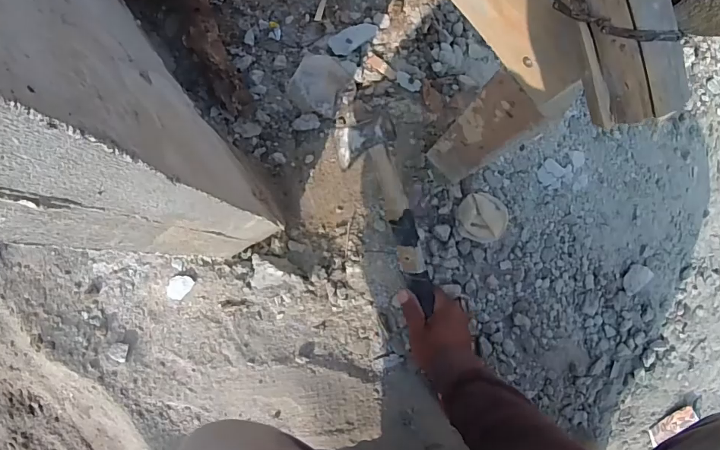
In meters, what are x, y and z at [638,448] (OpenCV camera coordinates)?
(0.483, 0.377, 0.629)

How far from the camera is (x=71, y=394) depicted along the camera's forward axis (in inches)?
23.36

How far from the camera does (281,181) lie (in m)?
0.666

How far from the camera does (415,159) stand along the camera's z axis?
0.662 metres

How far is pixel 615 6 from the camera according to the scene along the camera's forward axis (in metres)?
0.168

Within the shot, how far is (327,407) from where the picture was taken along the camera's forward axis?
604mm

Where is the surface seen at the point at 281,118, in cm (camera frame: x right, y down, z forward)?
(-11.3, -15.6, 66.6)

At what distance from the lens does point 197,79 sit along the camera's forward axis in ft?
2.200

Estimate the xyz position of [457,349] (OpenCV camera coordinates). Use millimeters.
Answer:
(112, 141, 516)

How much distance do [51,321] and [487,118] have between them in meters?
0.636

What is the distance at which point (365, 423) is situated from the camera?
24.19 inches

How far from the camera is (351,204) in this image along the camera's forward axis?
0.658 meters

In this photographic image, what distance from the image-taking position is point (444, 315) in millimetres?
555

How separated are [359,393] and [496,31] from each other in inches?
19.66

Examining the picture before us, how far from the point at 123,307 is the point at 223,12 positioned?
0.473 meters

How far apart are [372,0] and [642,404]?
789 millimetres

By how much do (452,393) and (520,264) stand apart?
0.829 feet

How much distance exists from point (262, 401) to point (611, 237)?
0.582 metres
